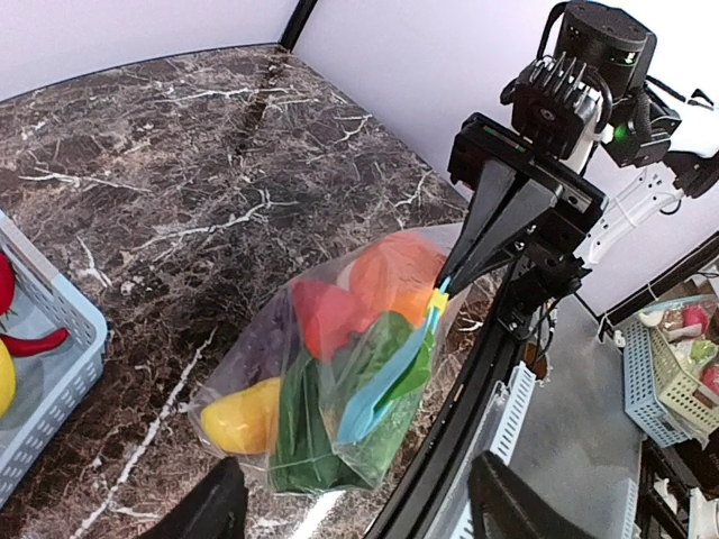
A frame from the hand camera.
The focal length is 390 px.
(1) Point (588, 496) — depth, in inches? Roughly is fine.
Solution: 18 in
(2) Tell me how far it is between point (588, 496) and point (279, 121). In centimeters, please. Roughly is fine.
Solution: 79 cm
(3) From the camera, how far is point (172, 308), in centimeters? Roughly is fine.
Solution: 35 cm
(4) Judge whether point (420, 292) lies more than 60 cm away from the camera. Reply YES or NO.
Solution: NO
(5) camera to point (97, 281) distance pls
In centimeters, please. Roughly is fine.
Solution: 32 cm
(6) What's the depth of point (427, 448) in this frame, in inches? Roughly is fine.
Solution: 15 in
